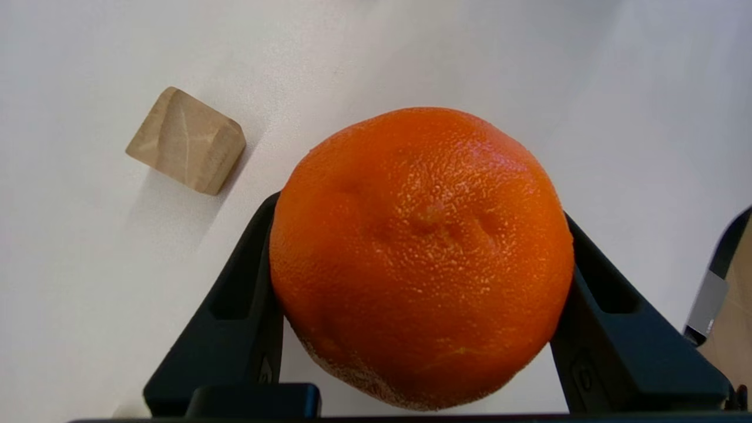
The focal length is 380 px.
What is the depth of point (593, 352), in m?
0.074
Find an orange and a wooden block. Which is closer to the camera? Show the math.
Orange: at (420, 259), depth: about 6.7 cm
Wooden block: at (186, 141), depth: about 11.5 cm
Comparison: 6.7 < 11.5
Closer: orange
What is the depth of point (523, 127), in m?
0.176
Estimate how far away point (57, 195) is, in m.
0.127
